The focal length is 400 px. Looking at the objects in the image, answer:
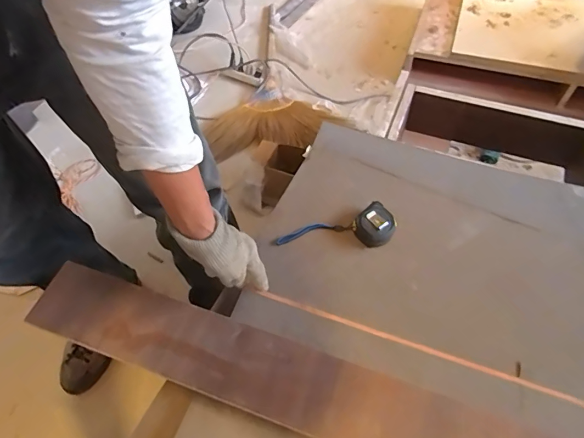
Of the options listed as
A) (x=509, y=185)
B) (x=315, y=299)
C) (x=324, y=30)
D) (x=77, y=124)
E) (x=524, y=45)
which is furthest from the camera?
(x=324, y=30)

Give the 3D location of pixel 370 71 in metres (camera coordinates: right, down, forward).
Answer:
(0.273, -0.510, 1.392)

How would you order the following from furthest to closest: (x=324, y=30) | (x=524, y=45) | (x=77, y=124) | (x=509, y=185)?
(x=324, y=30)
(x=524, y=45)
(x=509, y=185)
(x=77, y=124)

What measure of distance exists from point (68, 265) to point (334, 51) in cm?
120.8

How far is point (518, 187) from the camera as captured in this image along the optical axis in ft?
2.374

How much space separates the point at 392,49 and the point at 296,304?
1182mm

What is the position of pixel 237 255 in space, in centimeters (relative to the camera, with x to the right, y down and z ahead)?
(-7.0, 4.7, 51.9)

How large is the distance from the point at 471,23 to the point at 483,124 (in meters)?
0.583

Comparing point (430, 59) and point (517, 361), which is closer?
point (517, 361)

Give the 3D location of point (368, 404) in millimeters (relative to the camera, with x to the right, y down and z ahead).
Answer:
(95, 230, 499)

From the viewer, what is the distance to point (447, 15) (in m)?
1.321

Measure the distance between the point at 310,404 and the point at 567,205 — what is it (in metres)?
0.552

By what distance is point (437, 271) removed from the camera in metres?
0.638

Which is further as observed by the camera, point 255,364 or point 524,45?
point 524,45

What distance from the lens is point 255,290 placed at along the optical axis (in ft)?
2.000

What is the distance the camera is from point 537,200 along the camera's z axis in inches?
27.68

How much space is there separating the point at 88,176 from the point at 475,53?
121.7cm

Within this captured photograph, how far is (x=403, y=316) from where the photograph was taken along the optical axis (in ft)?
1.929

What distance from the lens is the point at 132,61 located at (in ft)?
1.113

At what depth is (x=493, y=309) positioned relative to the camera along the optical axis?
1.973ft

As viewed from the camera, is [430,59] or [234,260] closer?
[234,260]

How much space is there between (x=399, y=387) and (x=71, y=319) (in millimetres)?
451

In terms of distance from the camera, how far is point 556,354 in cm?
56.4
